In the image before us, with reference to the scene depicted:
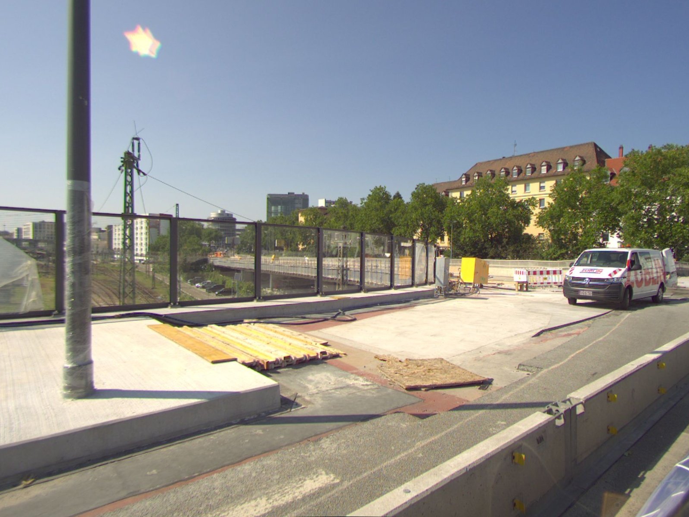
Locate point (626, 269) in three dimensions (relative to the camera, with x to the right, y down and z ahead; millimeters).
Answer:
(9000, 351, 13600)

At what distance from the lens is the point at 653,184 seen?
58.9 metres

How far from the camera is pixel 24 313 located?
219 ft

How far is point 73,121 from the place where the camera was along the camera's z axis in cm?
383

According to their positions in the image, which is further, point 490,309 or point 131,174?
point 131,174

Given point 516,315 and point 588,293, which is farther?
point 588,293

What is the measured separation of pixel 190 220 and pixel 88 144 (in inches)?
208

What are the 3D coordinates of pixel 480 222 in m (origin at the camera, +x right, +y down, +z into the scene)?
(23.15, -5.85, 72.36)

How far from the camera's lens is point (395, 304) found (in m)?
12.5

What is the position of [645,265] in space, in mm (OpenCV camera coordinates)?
(10216, 239, 14469)

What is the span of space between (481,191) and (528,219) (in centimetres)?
941

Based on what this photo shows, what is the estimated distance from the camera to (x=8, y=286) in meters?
7.19

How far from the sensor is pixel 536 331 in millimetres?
9101

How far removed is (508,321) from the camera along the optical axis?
1018cm

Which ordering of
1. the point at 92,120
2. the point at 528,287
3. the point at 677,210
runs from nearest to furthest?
1. the point at 92,120
2. the point at 528,287
3. the point at 677,210

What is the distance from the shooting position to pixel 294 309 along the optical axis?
10.1 m

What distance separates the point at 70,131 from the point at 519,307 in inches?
484

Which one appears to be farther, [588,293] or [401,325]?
[588,293]

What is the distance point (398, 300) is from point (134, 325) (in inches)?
321

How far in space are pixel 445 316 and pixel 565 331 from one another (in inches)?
105

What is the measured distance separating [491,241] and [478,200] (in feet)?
24.2

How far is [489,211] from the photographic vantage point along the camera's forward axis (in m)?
73.9

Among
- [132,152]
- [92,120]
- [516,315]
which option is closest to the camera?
[92,120]
